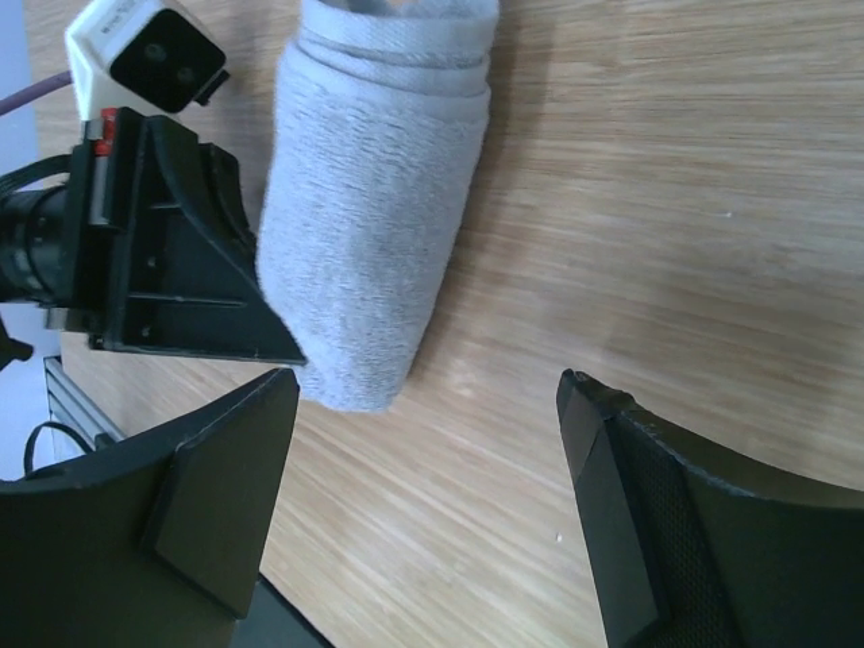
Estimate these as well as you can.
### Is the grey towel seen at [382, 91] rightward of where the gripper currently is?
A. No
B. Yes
A

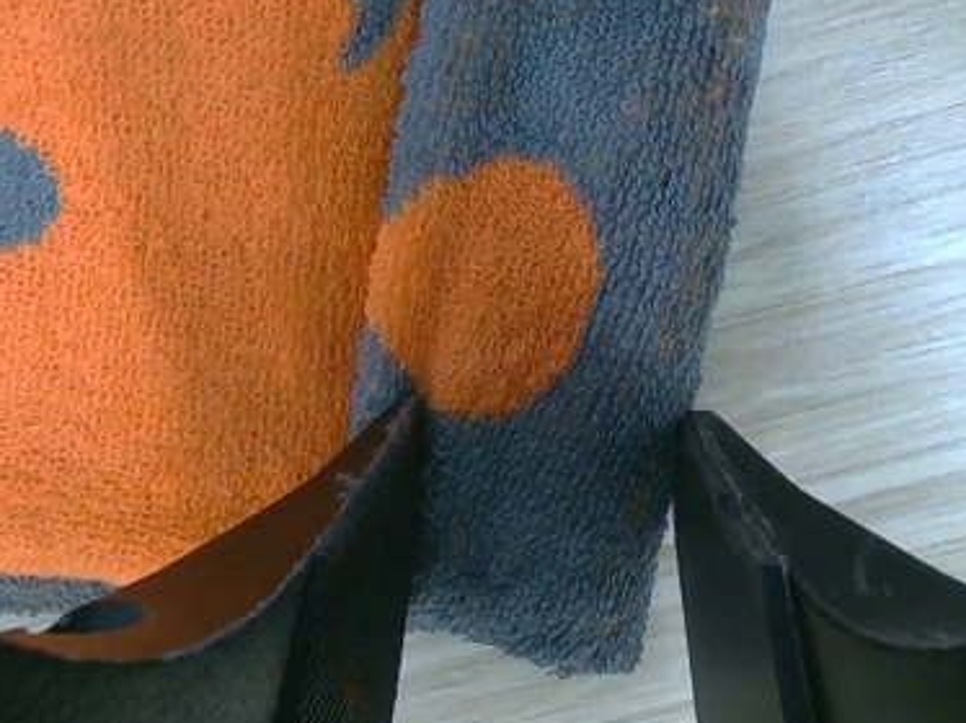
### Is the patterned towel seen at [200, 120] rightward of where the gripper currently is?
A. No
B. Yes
A

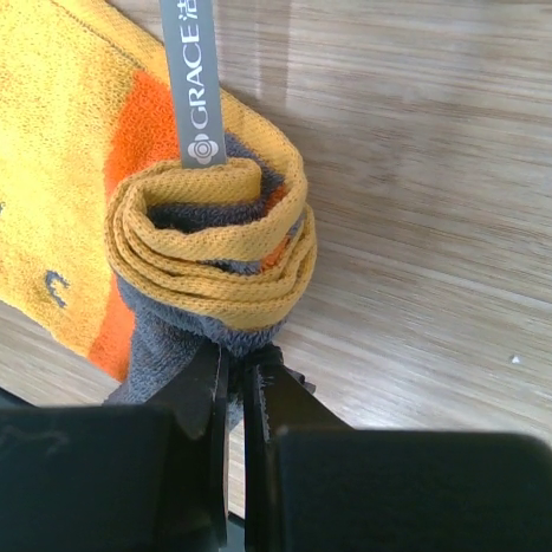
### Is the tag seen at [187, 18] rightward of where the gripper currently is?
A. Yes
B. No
B

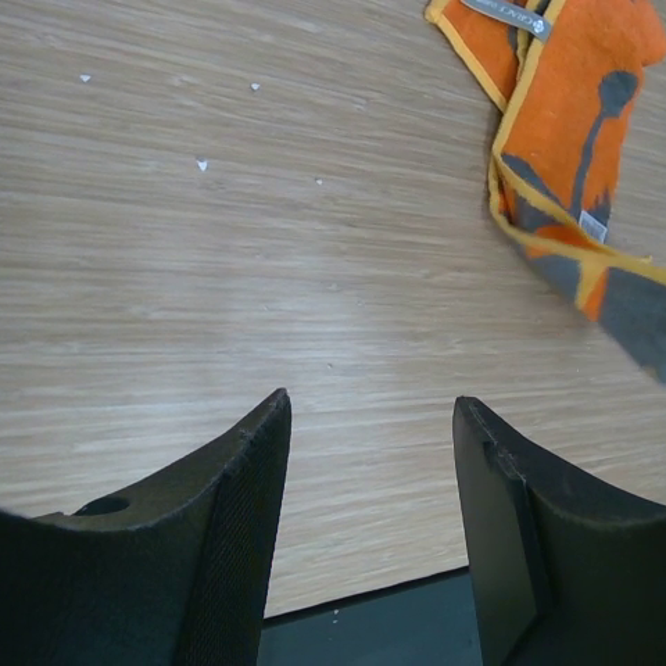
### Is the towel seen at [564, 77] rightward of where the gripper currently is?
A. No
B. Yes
B

